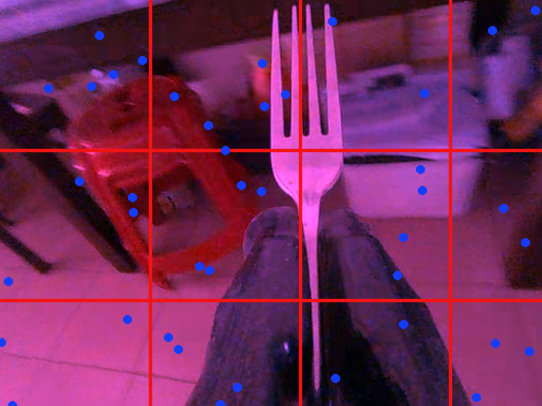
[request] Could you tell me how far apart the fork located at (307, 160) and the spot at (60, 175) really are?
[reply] ~91.7 cm
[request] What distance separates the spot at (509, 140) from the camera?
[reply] ~90.6 cm
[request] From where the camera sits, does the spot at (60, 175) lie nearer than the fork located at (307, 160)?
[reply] no
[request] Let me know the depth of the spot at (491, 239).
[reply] ~89.0 cm
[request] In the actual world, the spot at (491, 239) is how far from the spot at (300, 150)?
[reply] ~94.0 cm
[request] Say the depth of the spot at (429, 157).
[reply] ~82.9 cm
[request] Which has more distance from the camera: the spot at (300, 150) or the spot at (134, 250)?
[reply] the spot at (134, 250)
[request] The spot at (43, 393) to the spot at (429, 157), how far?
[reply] ~109.5 cm
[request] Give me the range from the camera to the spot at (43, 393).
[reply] ~93.2 cm
